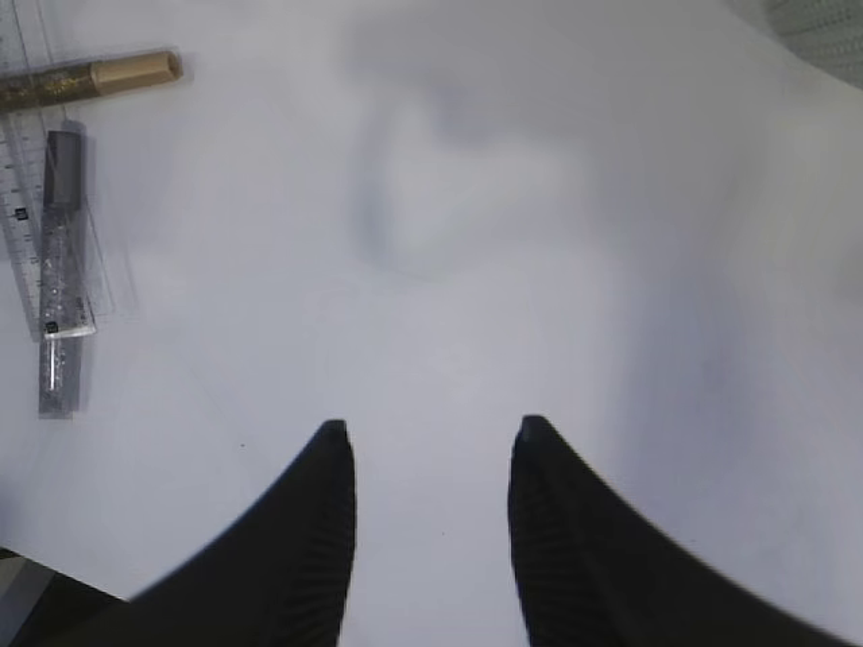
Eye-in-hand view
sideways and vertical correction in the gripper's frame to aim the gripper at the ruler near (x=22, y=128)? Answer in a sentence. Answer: Shift 17.0 centimetres left and 2.2 centimetres up.
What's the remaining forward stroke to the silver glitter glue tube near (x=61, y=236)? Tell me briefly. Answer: About 17.9 centimetres along the axis.
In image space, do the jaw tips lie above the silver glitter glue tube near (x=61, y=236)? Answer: No.
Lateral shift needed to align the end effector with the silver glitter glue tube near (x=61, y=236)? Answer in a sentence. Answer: I'd say 15.6 centimetres left.
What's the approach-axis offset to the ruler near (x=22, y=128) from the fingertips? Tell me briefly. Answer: About 19.4 centimetres along the axis.
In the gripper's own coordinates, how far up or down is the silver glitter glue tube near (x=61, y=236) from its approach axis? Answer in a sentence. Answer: You'd move 2.2 centimetres down.
